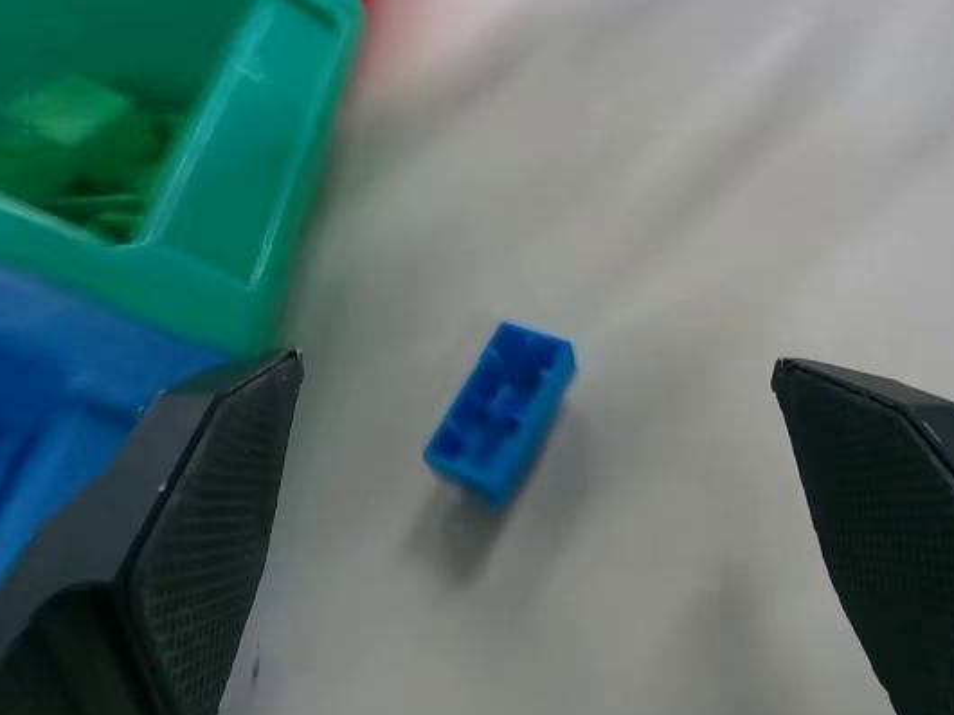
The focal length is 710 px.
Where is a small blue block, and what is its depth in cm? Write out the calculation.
Position in the image: (492, 434)
Edge pixels: (462, 487), (546, 336)
Span in the image = √((546 - 462)² + (487 - 336)²) = 173 px
True span ≈ 3.5 cm
Distance from the camera = focal length · true span / span in the image = 710 · 3.5 / 173 = 14.4 cm
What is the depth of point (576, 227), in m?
0.179
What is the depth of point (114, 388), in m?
0.122
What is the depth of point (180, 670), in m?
0.063
